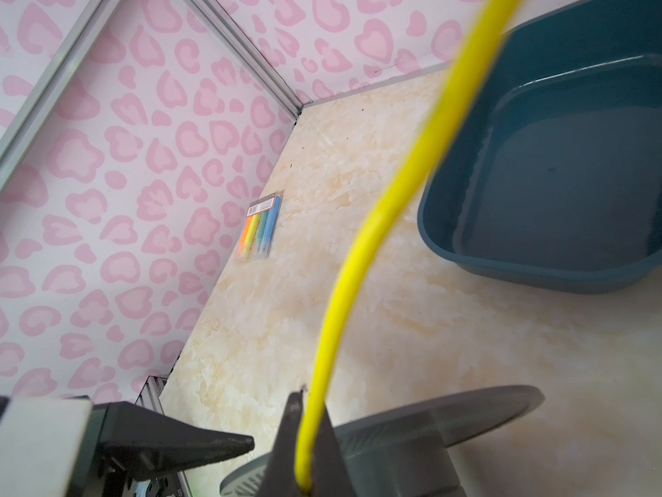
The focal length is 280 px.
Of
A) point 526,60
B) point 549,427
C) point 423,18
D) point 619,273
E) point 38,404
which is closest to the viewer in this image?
point 38,404

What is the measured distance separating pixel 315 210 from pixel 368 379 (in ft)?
0.904

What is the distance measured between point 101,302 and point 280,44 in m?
0.634

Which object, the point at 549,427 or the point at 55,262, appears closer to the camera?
the point at 549,427

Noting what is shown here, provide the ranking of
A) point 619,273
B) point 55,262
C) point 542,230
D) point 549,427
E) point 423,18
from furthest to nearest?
point 55,262 > point 423,18 > point 542,230 > point 549,427 > point 619,273

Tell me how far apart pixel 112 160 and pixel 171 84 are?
0.191 meters

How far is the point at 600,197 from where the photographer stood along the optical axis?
0.258 metres

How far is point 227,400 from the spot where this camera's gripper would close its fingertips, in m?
0.413

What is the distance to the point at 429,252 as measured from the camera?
13.12 inches

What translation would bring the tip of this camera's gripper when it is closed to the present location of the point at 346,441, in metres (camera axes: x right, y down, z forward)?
(0.017, 0.025, 0.024)

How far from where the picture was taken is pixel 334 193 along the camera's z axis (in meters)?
0.478

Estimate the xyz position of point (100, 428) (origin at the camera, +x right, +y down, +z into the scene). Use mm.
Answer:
(-117, 85, 128)

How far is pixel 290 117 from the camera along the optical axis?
746mm

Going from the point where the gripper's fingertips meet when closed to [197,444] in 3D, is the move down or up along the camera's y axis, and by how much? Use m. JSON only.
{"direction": "down", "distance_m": 0.050}

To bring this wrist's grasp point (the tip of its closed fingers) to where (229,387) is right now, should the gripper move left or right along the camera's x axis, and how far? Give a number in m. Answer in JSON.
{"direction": "left", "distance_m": 0.159}

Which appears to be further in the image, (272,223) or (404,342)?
(272,223)

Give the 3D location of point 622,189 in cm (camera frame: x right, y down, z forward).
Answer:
(23.5, -4.5, 25.2)

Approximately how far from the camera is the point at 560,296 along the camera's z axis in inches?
9.80

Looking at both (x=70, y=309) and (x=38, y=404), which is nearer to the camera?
(x=38, y=404)

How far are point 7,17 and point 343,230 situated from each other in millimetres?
607

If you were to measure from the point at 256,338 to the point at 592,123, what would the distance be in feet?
1.553

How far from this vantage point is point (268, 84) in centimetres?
66.9

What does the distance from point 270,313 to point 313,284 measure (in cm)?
9.4

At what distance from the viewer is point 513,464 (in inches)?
8.75

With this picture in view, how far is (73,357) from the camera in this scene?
0.520m

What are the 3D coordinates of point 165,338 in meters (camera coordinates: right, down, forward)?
(-0.407, 0.207, 0.640)

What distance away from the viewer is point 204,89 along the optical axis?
59.3cm
